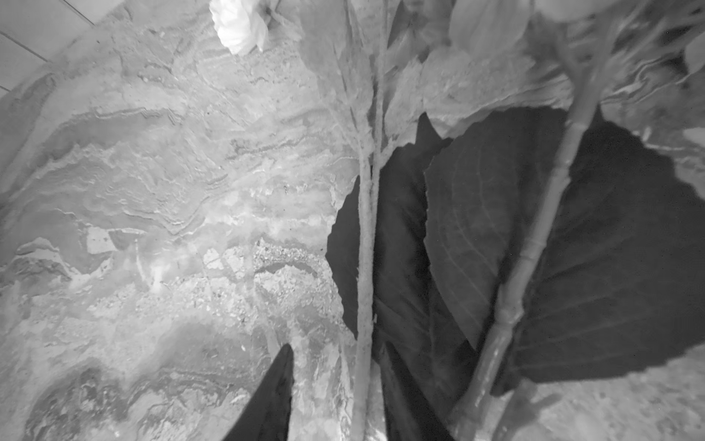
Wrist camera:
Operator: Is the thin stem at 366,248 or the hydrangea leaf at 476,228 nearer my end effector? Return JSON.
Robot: {"answer": "thin stem"}
